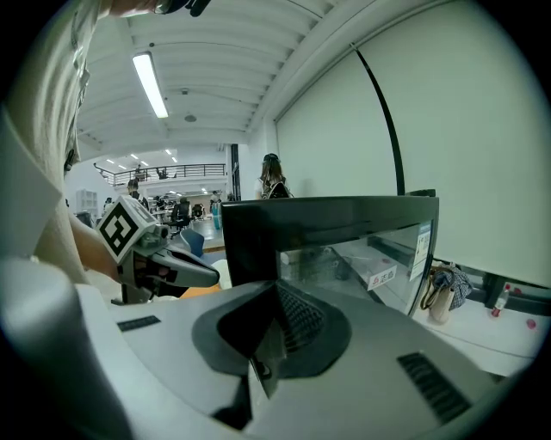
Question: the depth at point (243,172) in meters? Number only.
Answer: 3.66

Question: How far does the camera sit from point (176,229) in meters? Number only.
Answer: 3.33

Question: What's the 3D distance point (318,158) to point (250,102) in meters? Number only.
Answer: 1.75

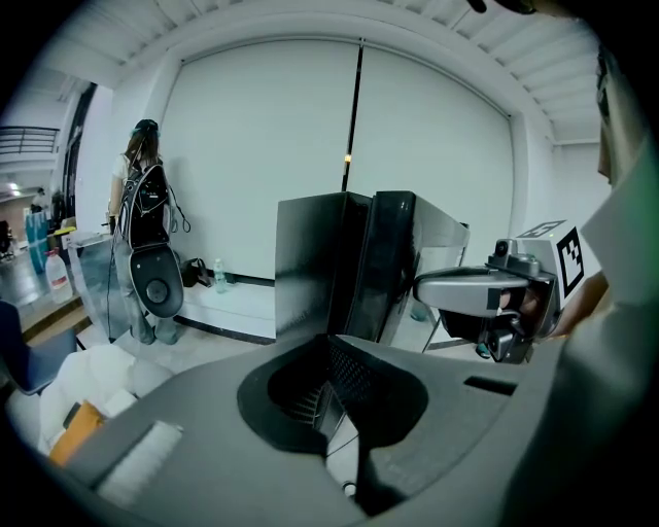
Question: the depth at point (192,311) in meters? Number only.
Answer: 0.99

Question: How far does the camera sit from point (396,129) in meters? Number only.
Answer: 0.85

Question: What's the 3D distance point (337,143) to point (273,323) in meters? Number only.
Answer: 1.30

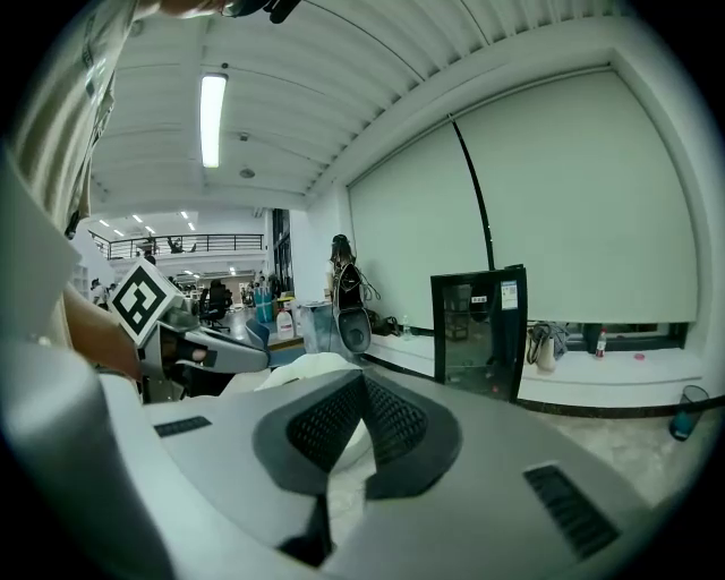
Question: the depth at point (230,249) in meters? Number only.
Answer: 5.84

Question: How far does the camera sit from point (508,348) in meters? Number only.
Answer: 0.54

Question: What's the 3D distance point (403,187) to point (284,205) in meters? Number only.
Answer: 2.39

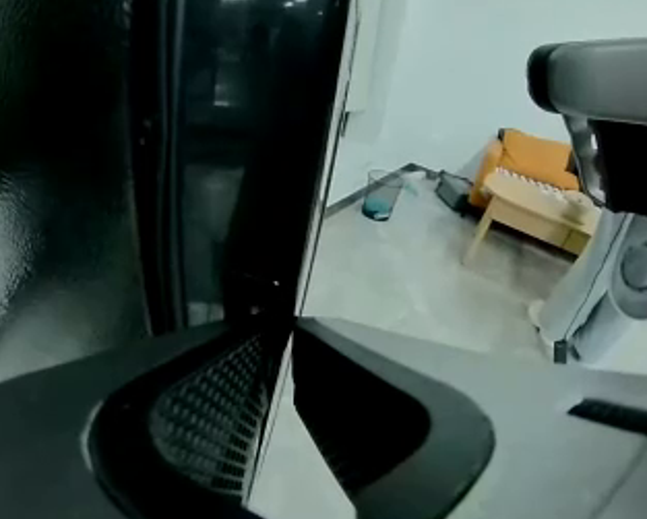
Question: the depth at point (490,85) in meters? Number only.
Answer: 2.16

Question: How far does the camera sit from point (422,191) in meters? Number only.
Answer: 2.50

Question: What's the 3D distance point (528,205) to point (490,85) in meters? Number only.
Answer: 1.38

